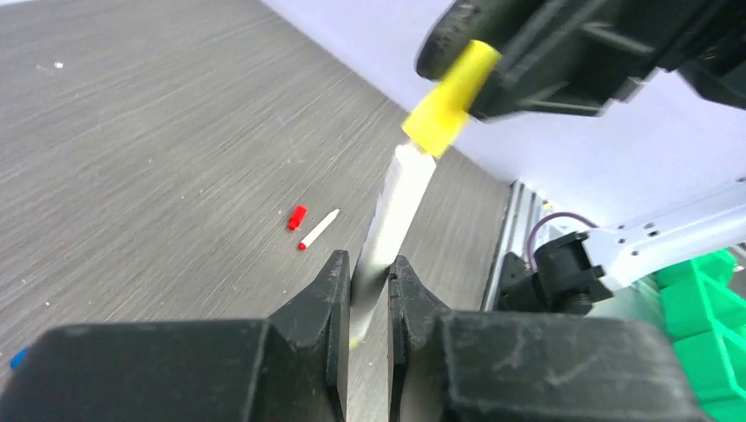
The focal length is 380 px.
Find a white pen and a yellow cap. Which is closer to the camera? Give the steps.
White pen: at (314, 233), depth ≈ 45.8 cm
Yellow cap: at (436, 120), depth ≈ 10.3 cm
Compare the depths: 10.3 < 45.8
Closer: yellow cap
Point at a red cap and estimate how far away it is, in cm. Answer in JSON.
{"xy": [296, 219], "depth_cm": 45.5}
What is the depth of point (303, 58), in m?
0.668
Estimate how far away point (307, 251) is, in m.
0.447
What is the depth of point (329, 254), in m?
0.459
